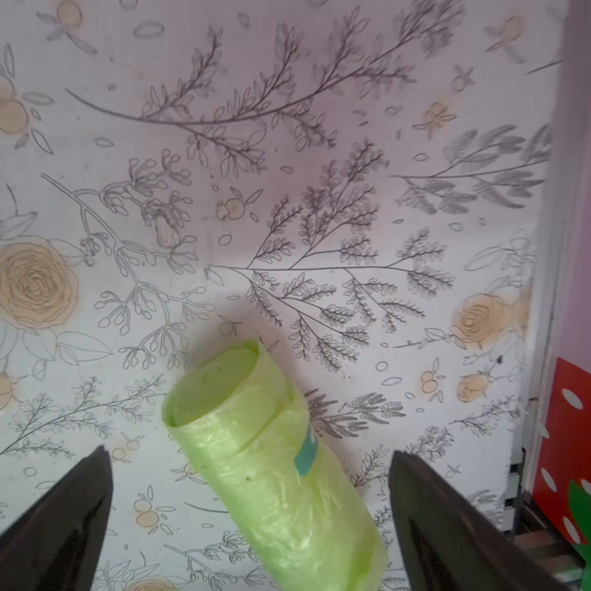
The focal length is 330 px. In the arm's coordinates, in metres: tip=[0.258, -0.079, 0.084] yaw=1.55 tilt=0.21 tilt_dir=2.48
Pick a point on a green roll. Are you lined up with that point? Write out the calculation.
Green roll: at (235, 413)
Going straight down, the gripper lands at: (233, 375)
Error right in the image ≈ -0.001 m
Error up in the image ≈ -0.012 m
Image right, in the arm's axes = (cos(yaw), sin(yaw)) = (cos(1.55), sin(1.55)) = (0.021, 1.000)
Image up, in the arm's axes = (-sin(yaw), cos(yaw)) = (-1.000, 0.021)
Move = error right × image right + error up × image up = -0.001 × (0.021, 1.000) + (-0.012) × (-1.000, 0.021) = (0.012, -0.001) m
Goal = tip + move = (0.258, -0.079) + (0.012, -0.001) = (0.270, -0.080) m
Length of the move = √(0.012² + (-0.001)²) = 0.012 m
Lined up (within 0.02 m)? 0.012 < 0.02, so yes
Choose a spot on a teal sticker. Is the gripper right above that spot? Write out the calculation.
Teal sticker: at (304, 460)
Going straight down, the gripper lands at: (233, 375)
Error right in the image ≈ 0.034 m
Error up in the image ≈ -0.045 m
Image right, in the arm's axes = (cos(yaw), sin(yaw)) = (cos(1.55), sin(1.55)) = (0.021, 1.000)
Image up, in the arm's axes = (-sin(yaw), cos(yaw)) = (-1.000, 0.021)
Move = error right × image right + error up × image up = 0.034 × (0.021, 1.000) + (-0.045) × (-1.000, 0.021) = (0.046, 0.033) m
Goal = tip + move = (0.258, -0.079) + (0.046, 0.033) = (0.304, -0.046) m
Length of the move = √(0.046² + 0.033²) = 0.057 m
Lined up (within 0.02 m)? 0.057 ≥ 0.02, so no
